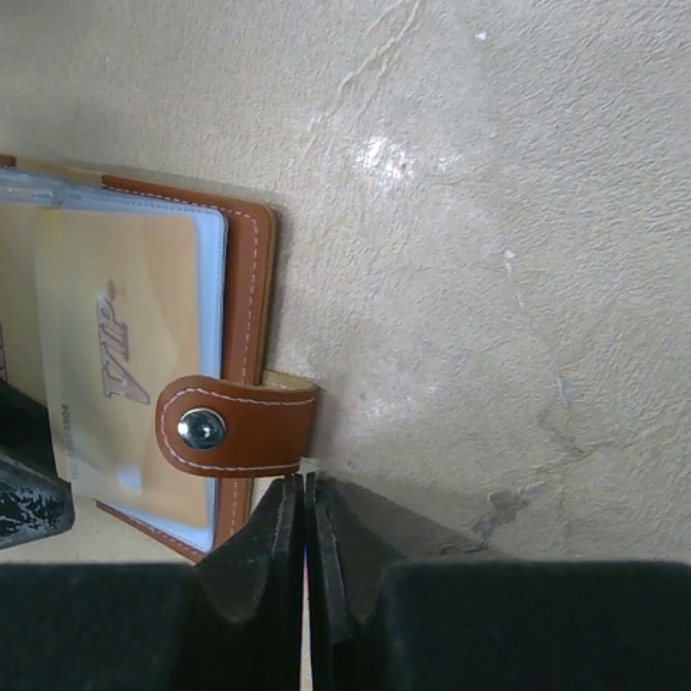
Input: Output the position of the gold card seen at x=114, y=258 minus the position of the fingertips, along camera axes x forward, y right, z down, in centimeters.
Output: [1.1, -4.9, -5.1]
